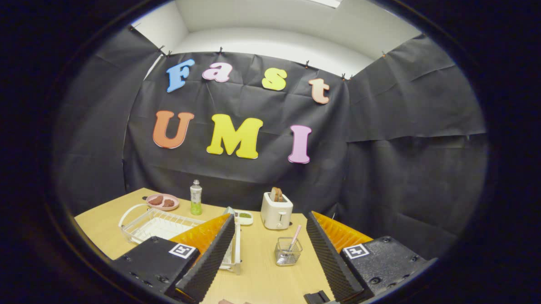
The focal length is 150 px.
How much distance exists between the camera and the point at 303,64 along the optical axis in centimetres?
106.4

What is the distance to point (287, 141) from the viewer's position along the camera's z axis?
102.1 cm

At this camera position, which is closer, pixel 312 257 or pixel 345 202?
pixel 312 257

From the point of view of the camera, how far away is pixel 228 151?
0.944 m

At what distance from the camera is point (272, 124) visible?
1012 mm

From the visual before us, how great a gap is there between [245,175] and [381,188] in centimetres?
86.3

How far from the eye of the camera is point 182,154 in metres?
0.875

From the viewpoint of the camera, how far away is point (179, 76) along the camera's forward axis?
0.845 metres

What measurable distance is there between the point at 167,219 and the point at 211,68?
120.8 centimetres

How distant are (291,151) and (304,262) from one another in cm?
80.8

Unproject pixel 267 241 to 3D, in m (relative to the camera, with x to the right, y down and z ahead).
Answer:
(-0.015, 0.438, 0.517)

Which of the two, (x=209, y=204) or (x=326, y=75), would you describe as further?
(x=326, y=75)

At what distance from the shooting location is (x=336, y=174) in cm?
107.1

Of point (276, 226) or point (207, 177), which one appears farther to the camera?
point (207, 177)

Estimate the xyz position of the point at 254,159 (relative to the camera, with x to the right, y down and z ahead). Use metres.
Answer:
(-0.108, 0.061, 0.978)

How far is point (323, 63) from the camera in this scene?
109.2cm

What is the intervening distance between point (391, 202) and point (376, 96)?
0.773 metres

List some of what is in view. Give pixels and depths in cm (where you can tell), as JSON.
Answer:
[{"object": "green bottle", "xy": [196, 198], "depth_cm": 65.3}, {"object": "white wire dish rack", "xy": [155, 225]}, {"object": "small clear mesh basket", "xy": [288, 252]}, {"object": "wooden table", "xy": [259, 281]}, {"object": "small white dish", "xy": [245, 216], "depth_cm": 73.2}, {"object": "white toaster", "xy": [276, 212], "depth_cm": 63.4}]
